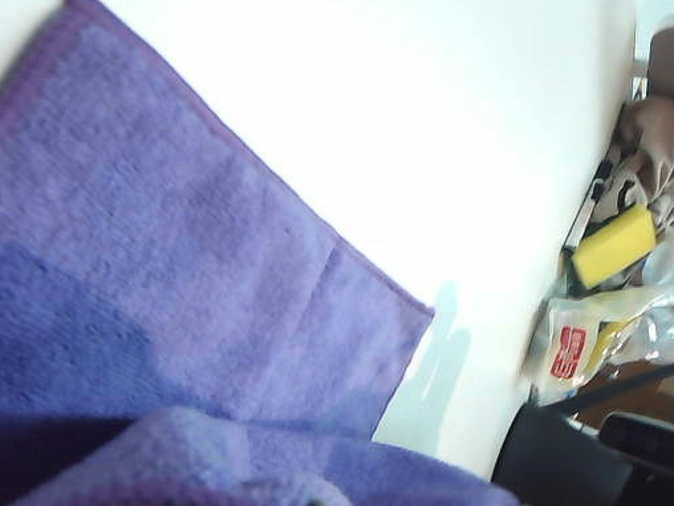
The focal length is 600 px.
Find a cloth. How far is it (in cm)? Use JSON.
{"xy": [124, 267], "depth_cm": 16.7}
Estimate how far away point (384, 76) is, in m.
0.259
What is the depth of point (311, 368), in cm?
27.7
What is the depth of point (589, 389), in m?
0.886
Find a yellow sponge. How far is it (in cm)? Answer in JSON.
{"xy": [625, 241], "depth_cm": 76.4}
